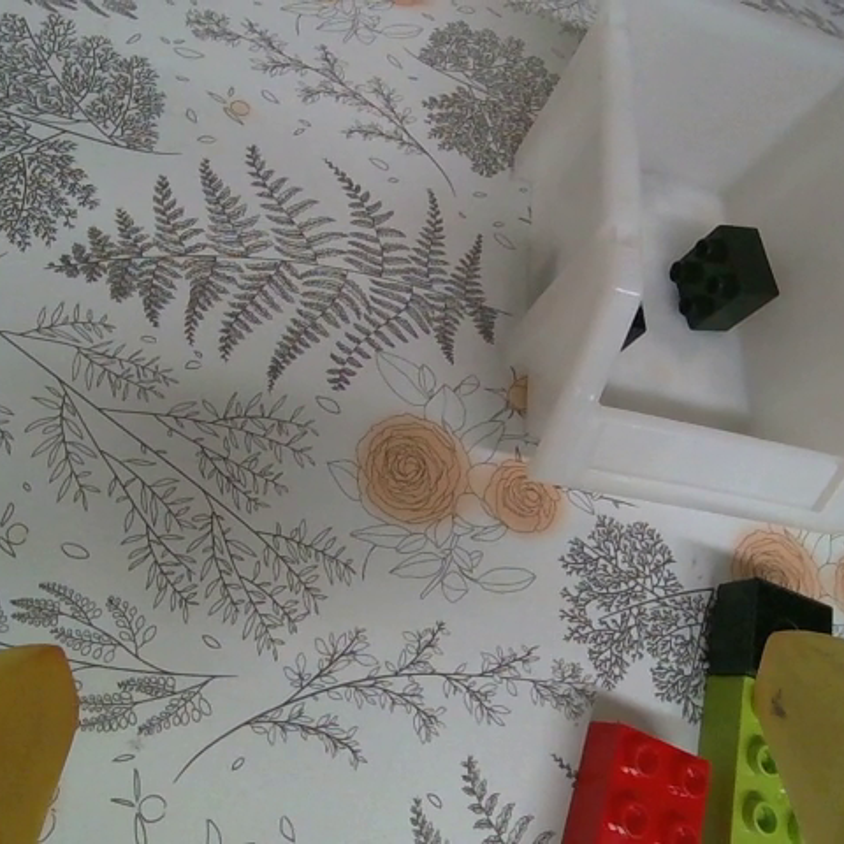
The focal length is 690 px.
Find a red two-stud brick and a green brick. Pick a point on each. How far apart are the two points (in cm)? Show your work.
Red two-stud brick: pixel (639, 786), depth ≈ 19.8 cm
Green brick: pixel (749, 807), depth ≈ 20.4 cm
Difference in the image plane ≈ 3.7 cm
Depth difference = 20.4 - 19.8 = 0.6 cm
Total distance = √(difference in the image plane² + depth difference²) = √(3.7² + 0.6²) = 3.7 cm
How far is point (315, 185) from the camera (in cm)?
26.8
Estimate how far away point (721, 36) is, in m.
0.25
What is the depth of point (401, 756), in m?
0.20
